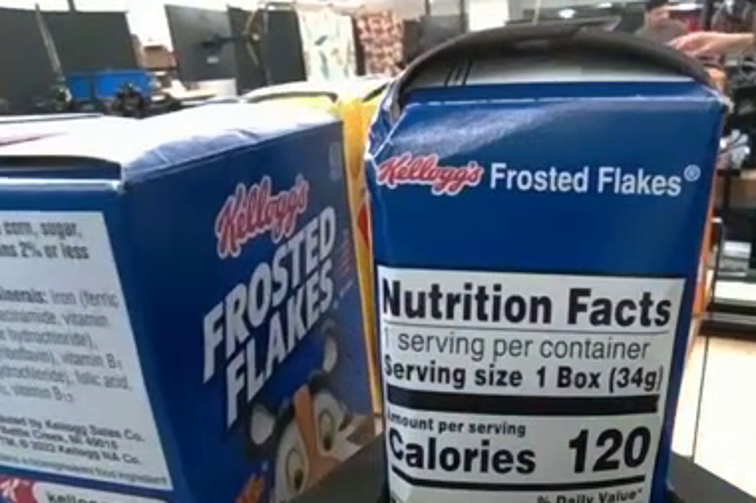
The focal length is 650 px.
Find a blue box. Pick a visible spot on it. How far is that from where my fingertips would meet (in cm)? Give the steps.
Where the fingertips would meet: at (517, 461), depth ≈ 11.0 cm
Blue box: at (534, 384), depth ≈ 7.4 cm
Ahead = object depth - fingertip depth = 7.4 - 11.0 = -3.6 cm
Right of the fingertips ≈ -0.1 cm
Down from the fingertips ≈ -1.5 cm
Straight-line distance = sqrt(ahead^2 + right^2 + down^2) = sqrt((-3.6)^2 + (-0.1)^2 + (-1.5)^2) = 3.9 cm
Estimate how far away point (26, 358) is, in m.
0.091
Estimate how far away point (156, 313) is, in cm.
8.2
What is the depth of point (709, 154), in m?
0.067
